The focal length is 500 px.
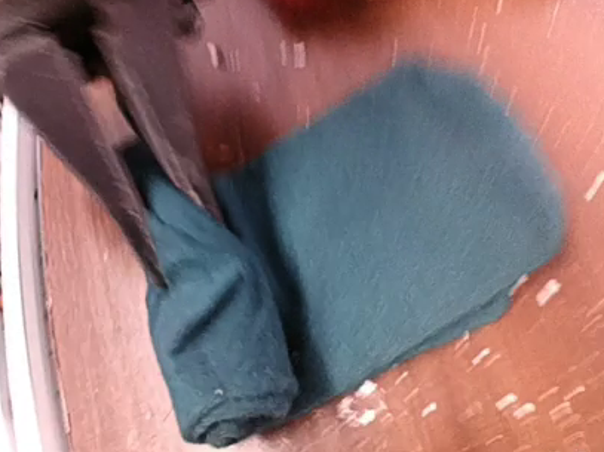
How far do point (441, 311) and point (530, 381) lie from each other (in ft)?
0.12

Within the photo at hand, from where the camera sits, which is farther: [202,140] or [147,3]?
[202,140]

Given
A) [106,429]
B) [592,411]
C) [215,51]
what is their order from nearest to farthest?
[592,411]
[106,429]
[215,51]

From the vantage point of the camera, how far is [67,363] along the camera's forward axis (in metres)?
0.17

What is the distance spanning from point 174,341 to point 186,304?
0.033ft

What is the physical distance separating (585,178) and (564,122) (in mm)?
24

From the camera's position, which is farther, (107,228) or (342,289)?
(107,228)

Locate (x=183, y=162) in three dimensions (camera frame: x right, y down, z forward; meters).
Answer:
(-0.033, -0.018, 0.135)

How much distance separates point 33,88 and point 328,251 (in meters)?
0.10

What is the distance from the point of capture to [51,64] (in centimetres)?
11.3

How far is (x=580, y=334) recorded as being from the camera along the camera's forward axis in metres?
0.14

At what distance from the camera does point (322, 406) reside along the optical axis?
0.15 m

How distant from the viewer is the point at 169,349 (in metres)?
0.12

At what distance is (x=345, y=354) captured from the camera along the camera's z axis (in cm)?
14.6

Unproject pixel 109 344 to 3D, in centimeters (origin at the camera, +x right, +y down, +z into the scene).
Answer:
(-6.8, 4.3, 16.7)

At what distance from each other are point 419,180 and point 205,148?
8.4cm

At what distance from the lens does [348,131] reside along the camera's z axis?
179 mm

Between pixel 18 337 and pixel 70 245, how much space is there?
0.04 meters

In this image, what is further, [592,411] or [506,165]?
[506,165]

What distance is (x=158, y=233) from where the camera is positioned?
0.13 meters

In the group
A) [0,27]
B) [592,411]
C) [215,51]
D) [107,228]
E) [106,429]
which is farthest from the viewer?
[215,51]

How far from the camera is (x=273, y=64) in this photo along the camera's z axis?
0.21 m

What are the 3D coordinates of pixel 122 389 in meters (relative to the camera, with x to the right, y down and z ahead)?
(-0.061, 0.056, 0.159)
